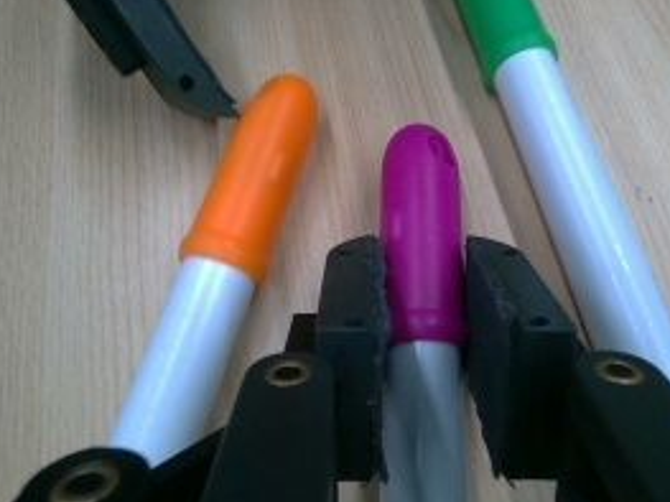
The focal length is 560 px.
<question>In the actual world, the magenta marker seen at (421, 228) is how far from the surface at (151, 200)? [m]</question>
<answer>0.067</answer>
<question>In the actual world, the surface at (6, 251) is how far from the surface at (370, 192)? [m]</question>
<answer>0.080</answer>
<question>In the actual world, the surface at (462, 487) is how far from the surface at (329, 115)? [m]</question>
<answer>0.088</answer>
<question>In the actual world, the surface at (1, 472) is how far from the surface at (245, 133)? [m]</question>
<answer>0.078</answer>
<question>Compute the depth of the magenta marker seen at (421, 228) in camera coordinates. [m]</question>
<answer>0.089</answer>
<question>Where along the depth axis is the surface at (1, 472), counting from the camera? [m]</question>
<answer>0.106</answer>
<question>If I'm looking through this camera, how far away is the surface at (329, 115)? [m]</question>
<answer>0.133</answer>
